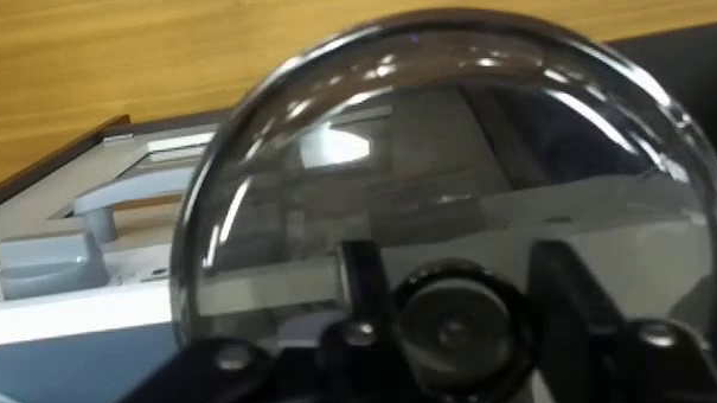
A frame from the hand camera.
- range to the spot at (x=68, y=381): 10.7 in.
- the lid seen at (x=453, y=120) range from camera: 7.1 in.
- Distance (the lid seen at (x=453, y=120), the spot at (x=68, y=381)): 6.4 in.
